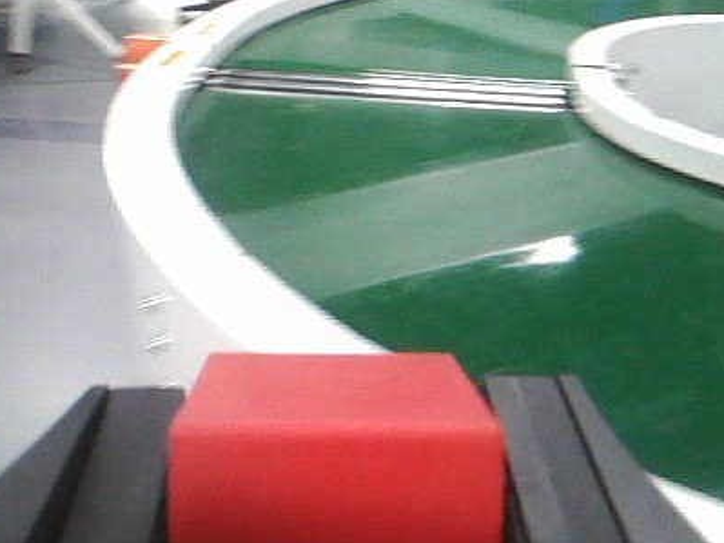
Which one is more distant from the lens: the surface at (374, 202) or the surface at (233, 129)? Reply in plain English.
Answer: In this photo, of the surface at (374, 202) and the surface at (233, 129), the more distant one is the surface at (233, 129).
Guess how far the surface at (17, 376) is from the lens. No need to be exact. Reply in plain English.
Answer: From the viewpoint of this photo, the surface at (17, 376) is 1948 millimetres away.
How far away does the surface at (147, 394) sit from the point where this was shot? No need to be exact. Reply in plain English.
Answer: The depth at the surface at (147, 394) is 116 millimetres.
dist the surface at (71, 380) to the surface at (147, 394)? No need to be exact. Reply in plain English.
Answer: The actual distance between the surface at (71, 380) and the surface at (147, 394) is close to 1939 millimetres.
Estimate how far from the lens the surface at (140, 186) is. No need to be exact. Reply in plain English.
Answer: From the look of it, the surface at (140, 186) is 823 millimetres from the camera.
Less than 3000 millimetres between the lens and the surface at (71, 380)? Reply YES or NO.
Answer: YES
How far does the camera sit from the surface at (583, 180)? No need to be exact. Reply in plain English.
Answer: The distance between the lens and the surface at (583, 180) is 934 millimetres.
